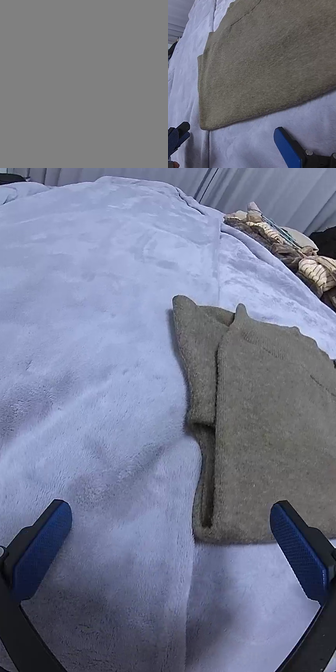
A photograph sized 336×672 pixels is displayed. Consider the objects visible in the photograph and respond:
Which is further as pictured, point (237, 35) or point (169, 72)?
point (169, 72)

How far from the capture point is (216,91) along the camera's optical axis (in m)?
0.22

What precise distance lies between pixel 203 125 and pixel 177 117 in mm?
290

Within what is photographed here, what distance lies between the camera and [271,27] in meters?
0.15

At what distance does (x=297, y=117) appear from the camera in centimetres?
10.4

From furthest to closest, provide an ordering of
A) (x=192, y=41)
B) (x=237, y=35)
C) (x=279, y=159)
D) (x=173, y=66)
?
(x=173, y=66), (x=192, y=41), (x=237, y=35), (x=279, y=159)

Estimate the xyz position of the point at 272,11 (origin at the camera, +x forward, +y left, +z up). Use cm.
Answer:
(15.6, -4.1, 11.7)

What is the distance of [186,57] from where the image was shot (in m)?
0.47

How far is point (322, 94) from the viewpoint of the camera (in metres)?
0.09

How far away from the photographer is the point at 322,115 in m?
0.09

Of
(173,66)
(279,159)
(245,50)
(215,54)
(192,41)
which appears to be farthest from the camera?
(173,66)

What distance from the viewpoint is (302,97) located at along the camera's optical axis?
0.10m

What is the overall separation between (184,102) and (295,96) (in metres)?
0.39

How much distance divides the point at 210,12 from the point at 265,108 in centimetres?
52.6

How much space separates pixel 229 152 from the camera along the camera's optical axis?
0.511ft

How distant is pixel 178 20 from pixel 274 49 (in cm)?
209.3

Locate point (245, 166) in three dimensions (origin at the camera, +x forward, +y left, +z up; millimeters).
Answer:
(126, 3, -110)

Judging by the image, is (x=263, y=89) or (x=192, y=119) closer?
(x=263, y=89)

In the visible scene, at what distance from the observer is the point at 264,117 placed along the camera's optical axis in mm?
133

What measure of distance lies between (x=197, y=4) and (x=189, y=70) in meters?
0.95

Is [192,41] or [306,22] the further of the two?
[192,41]

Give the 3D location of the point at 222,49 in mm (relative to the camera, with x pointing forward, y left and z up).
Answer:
(232, 60, 75)

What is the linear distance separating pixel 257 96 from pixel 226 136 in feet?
0.30
